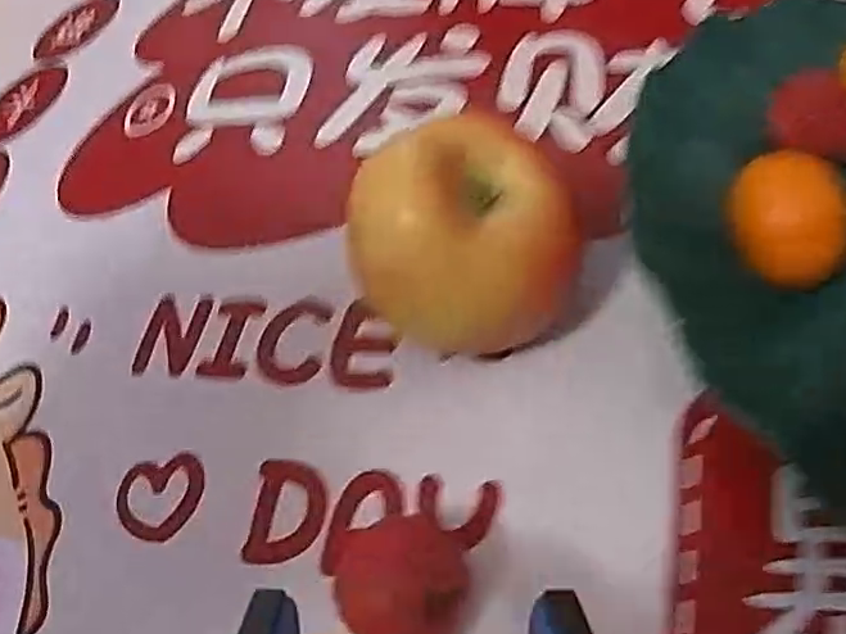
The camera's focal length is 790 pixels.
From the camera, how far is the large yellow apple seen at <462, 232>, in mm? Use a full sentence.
Measured from the camera, the large yellow apple seen at <462, 232> is 189 mm away.
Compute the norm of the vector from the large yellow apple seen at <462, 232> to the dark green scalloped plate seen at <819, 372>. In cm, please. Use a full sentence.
The segment joining the large yellow apple seen at <462, 232> and the dark green scalloped plate seen at <819, 372> has a length of 10.4 cm.
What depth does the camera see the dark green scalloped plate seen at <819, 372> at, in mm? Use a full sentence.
The z-distance from the camera to the dark green scalloped plate seen at <819, 372> is 193 mm.
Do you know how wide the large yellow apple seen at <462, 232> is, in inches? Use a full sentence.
The large yellow apple seen at <462, 232> is approximately 2.4 in in width.
